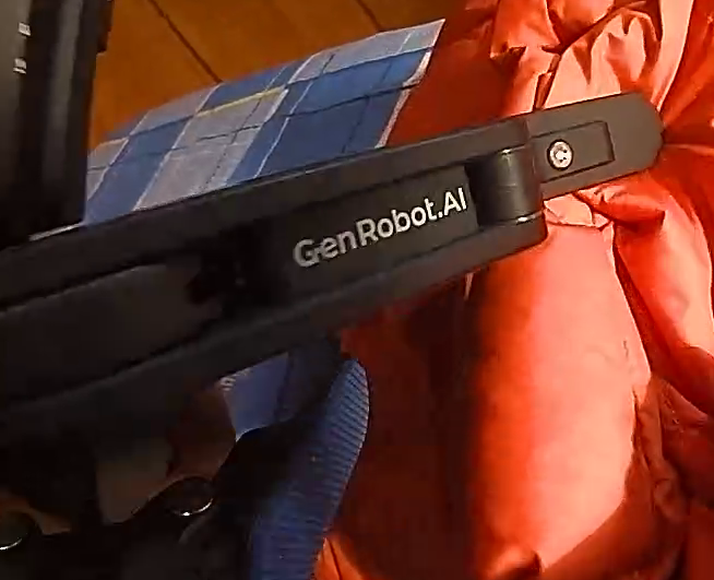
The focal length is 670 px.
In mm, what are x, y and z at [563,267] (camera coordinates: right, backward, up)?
(37, -117, 4)

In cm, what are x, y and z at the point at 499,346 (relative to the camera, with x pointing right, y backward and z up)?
(2.4, -11.3, -1.0)

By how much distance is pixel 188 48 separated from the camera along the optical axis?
1.084 meters

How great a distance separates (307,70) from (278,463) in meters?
0.531

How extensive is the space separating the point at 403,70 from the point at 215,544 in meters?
0.434

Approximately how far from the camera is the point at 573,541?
9.7cm

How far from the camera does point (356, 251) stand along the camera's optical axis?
0.077 m

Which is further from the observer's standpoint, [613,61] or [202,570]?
[613,61]

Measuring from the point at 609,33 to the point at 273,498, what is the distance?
0.117 meters

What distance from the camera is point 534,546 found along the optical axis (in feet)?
0.319

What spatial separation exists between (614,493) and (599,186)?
5.9 centimetres

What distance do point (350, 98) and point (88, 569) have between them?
448 mm

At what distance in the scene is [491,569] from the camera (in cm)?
9.8

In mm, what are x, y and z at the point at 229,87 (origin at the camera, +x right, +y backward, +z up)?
(-141, -684, 204)

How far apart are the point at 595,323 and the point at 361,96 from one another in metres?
0.398

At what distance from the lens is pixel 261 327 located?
7.2cm

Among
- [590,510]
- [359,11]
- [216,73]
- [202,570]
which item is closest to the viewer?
[202,570]

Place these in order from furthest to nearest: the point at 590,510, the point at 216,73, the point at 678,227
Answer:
the point at 216,73
the point at 678,227
the point at 590,510

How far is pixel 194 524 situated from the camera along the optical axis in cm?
8.1

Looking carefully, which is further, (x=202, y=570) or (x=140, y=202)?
(x=140, y=202)

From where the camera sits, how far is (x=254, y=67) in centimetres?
117.9

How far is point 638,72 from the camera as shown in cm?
13.3
